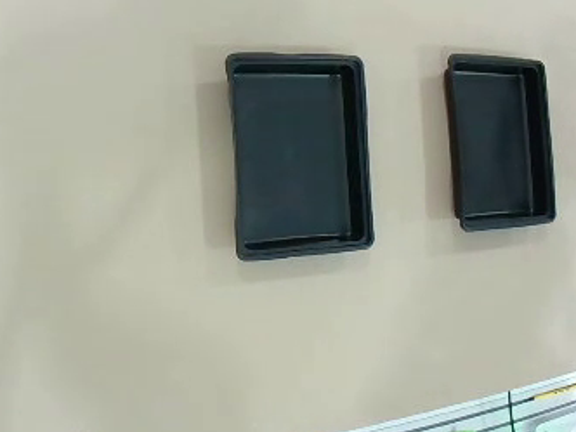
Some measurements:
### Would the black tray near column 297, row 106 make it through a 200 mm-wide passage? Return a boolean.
True

